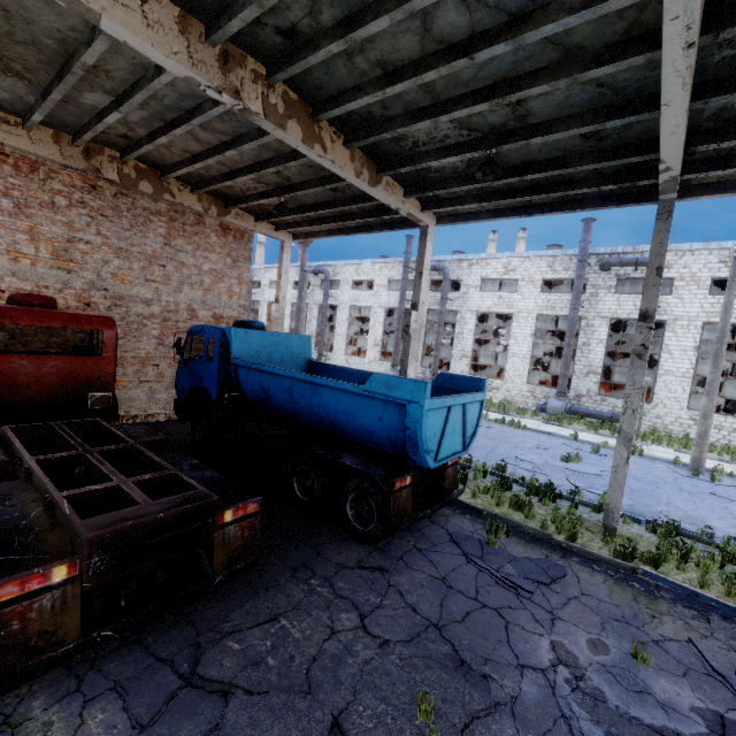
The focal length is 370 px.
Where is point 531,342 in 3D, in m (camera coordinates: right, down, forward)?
(11.93, -1.88, 26.78)

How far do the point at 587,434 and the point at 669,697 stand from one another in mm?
17697

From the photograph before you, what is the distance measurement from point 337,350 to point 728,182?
32670mm

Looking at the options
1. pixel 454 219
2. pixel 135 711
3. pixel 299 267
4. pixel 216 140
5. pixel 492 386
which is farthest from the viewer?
pixel 299 267

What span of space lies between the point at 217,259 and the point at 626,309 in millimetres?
23970

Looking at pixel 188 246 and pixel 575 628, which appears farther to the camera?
pixel 188 246

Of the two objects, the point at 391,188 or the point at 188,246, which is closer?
the point at 391,188

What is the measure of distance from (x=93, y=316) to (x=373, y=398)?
6.76m

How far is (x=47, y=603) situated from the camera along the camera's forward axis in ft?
11.4

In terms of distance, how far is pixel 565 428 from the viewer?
828 inches

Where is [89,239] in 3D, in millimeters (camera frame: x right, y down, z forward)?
(-8443, -3882, 11141)

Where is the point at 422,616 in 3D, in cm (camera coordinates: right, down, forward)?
(79, 359, 530)

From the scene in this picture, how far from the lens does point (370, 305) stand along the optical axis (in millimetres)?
35812

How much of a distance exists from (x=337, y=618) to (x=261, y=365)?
5500 mm

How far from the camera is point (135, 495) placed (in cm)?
452

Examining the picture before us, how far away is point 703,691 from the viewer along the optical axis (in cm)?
459

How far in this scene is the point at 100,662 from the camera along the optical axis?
407cm

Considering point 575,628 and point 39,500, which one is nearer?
point 39,500

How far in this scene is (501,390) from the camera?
2808 centimetres

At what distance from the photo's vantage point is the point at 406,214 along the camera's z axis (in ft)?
35.6

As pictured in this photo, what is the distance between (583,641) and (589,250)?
2528 centimetres

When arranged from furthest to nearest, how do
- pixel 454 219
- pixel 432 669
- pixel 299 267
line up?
1. pixel 299 267
2. pixel 454 219
3. pixel 432 669

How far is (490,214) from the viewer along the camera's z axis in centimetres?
1080
